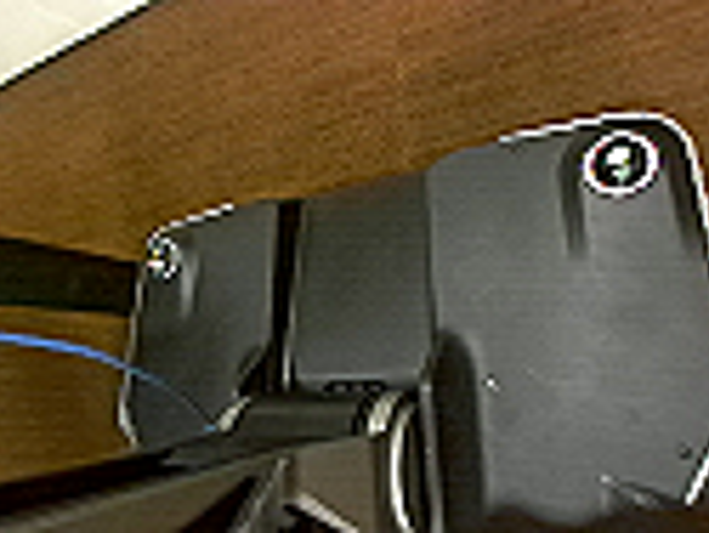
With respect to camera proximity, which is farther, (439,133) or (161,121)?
(161,121)

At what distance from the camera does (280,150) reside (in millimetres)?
889

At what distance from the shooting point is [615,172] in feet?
1.395

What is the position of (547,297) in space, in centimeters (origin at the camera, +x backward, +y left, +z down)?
(-43.5, -16.4, 2.7)

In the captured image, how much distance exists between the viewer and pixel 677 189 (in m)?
0.407

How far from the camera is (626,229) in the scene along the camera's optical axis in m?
0.418

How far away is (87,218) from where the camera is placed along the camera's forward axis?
1.119 metres

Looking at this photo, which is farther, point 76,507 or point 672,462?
point 672,462

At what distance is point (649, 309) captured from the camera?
1.315 ft

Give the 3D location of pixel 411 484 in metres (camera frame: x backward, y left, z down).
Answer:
(-0.389, -0.043, 0.166)

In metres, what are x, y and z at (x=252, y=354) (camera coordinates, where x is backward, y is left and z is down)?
(-0.569, 0.113, 0.097)

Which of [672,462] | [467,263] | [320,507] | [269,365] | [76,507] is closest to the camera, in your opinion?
[76,507]

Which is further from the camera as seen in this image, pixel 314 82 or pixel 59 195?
pixel 59 195

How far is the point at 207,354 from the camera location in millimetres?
604

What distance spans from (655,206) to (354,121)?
1.688 ft

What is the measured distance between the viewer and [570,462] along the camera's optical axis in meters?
0.403

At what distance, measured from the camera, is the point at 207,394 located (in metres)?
0.587

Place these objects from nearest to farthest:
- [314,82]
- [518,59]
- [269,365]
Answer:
[269,365]
[518,59]
[314,82]

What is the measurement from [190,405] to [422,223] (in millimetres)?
336

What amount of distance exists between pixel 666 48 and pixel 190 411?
0.724 meters

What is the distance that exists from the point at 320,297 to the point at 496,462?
0.262m

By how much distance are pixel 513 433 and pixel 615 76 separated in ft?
1.598

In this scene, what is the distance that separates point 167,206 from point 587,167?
2.605 feet
